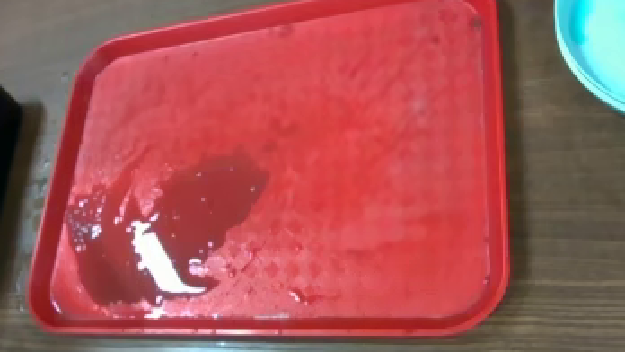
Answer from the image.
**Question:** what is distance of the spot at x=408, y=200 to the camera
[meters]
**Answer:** Close to 0.433 m.

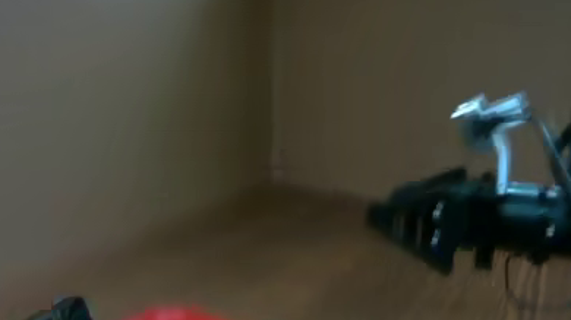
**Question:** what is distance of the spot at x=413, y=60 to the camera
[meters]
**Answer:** Close to 0.936 m.

